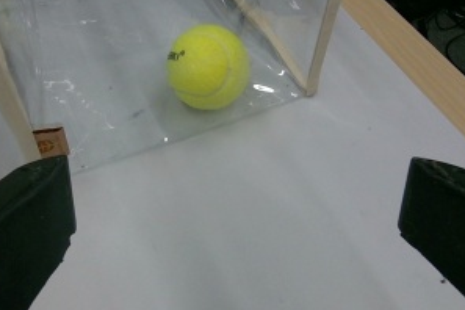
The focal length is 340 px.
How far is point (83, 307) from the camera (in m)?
0.209
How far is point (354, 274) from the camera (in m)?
0.238
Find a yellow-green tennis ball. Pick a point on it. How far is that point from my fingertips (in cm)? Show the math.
Where the fingertips would meet: pixel (234, 166), depth ≈ 11.2 cm
Yellow-green tennis ball: pixel (209, 61), depth ≈ 24.7 cm
Forward = object depth - fingertip depth = 24.7 - 11.2 = 13.5 cm
Right of the fingertips ≈ -0.8 cm
Down from the fingertips ≈ -6.8 cm
Distance = sqrt(forward^2 + right^2 + down^2) = sqrt(13.5^2 + (-0.8)^2 + (-6.8)^2) = 15.1 cm
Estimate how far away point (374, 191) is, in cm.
27.5
